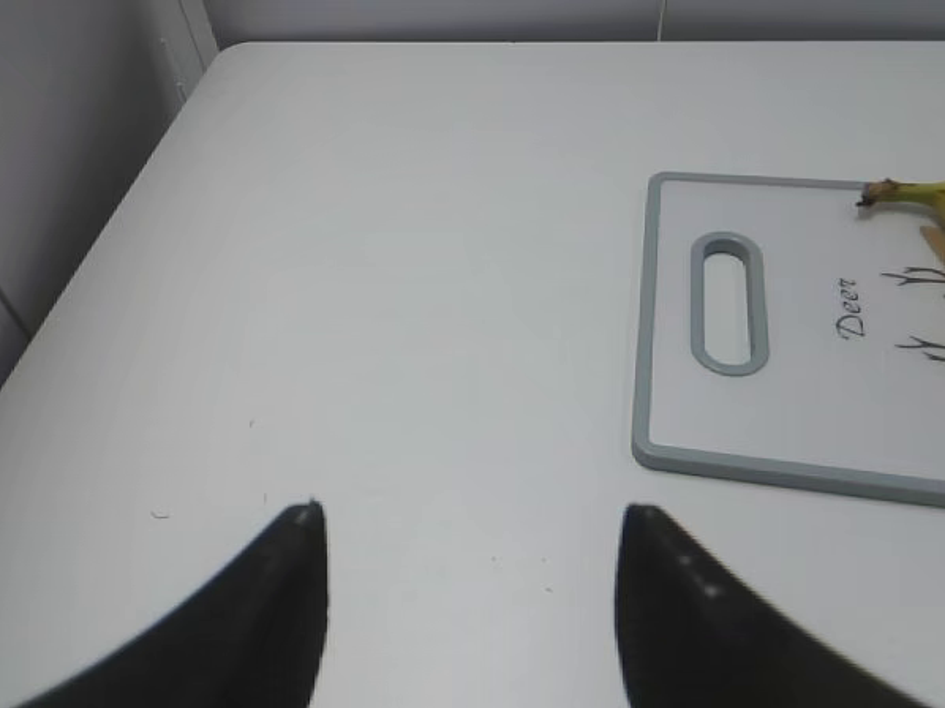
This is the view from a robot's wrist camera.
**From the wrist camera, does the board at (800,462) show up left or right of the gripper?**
right

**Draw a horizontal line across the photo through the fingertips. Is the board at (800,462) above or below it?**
above

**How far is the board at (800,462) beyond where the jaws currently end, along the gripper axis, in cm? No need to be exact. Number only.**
23

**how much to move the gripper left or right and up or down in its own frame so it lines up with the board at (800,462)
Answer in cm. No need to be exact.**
right: 16 and down: 11

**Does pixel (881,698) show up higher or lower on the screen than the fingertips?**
lower

